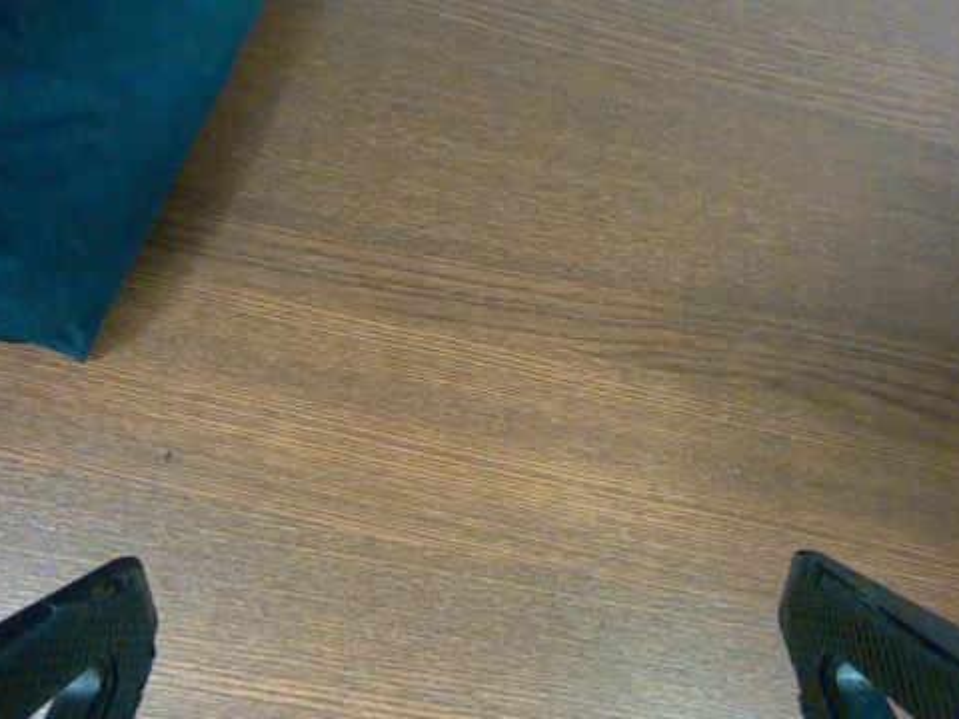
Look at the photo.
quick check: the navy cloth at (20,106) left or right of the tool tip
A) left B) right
A)
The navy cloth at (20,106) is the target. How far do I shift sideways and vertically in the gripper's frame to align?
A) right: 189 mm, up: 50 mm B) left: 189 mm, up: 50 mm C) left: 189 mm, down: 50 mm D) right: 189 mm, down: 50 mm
B)
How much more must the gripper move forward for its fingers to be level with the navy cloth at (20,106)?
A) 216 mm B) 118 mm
A)
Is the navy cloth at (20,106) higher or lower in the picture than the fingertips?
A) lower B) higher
B)
